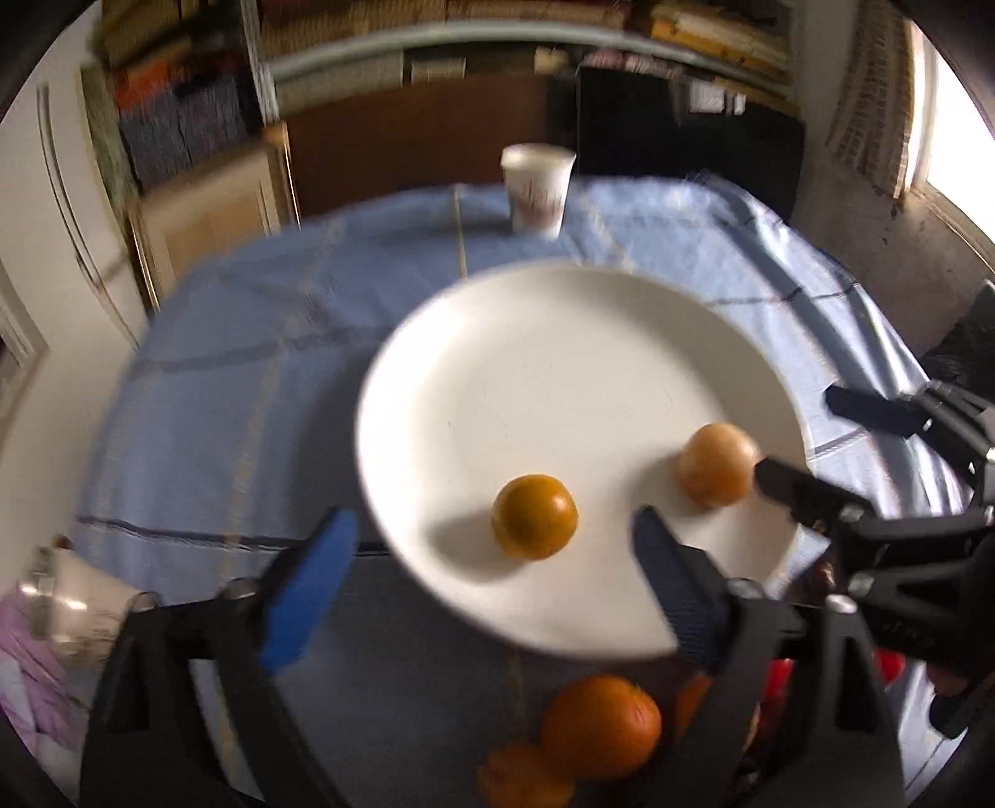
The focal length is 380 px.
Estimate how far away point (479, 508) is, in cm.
18.7
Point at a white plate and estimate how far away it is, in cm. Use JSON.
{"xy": [559, 373], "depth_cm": 24.3}
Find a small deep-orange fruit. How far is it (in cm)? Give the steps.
Pixel: (535, 516)
Opposite edges: (492, 530), (575, 504)
Span in the image = sqrt((575 - 492)**2 + (530 - 504)**2) = 87 px
Real span ~ 3.6 cm
Depth = focal length * real span / span in the image = 380 * 3.6 / 87 = 15.7 cm
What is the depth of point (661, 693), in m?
0.128
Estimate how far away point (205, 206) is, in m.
0.808
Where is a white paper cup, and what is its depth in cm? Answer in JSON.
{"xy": [538, 187], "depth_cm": 32.0}
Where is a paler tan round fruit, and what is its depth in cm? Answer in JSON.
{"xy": [715, 472], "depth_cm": 16.3}
